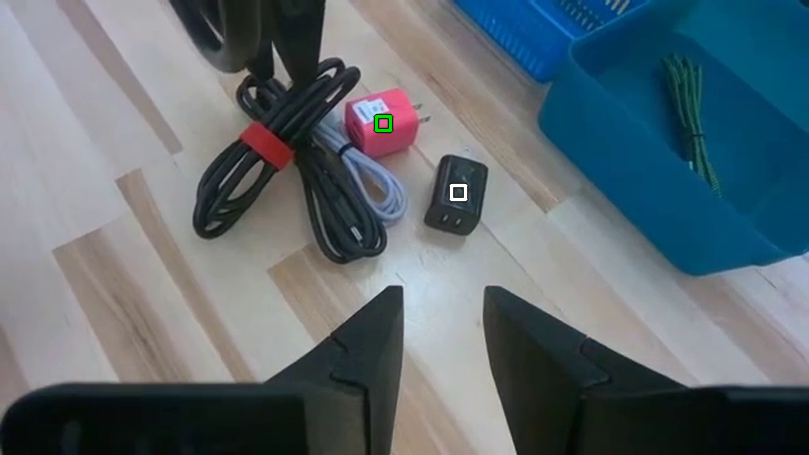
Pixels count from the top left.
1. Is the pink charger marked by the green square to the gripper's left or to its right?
To grasp the pink charger marked by the green square, the jaws have to slide left.
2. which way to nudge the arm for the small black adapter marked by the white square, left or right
To reach the small black adapter marked by the white square, the hand has to go right.
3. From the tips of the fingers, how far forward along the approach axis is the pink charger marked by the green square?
In the pointing direction, the distance still to close between the jaws and the pink charger marked by the green square is 17.2 centimetres.
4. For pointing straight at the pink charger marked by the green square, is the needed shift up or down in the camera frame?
Seen from the hand camera, aiming at the pink charger marked by the green square calls for a shift up.
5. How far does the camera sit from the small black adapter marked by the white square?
The distance between the camera and the small black adapter marked by the white square comes out to 24.8 centimetres.
